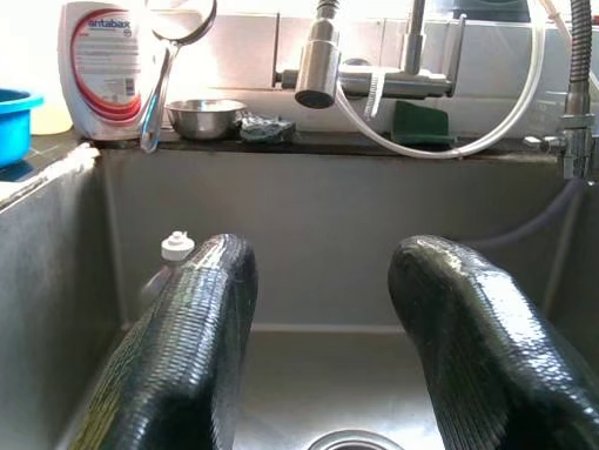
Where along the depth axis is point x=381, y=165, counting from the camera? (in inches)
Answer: 19.9 inches.
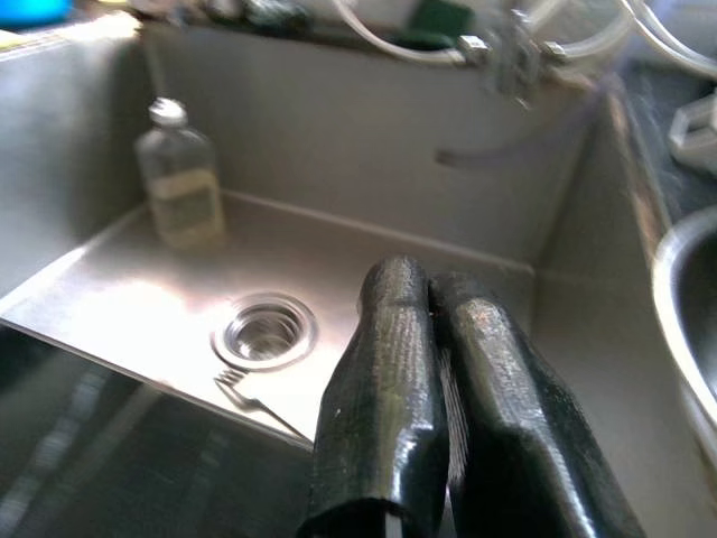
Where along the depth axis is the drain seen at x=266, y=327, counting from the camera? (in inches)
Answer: 18.9 inches.
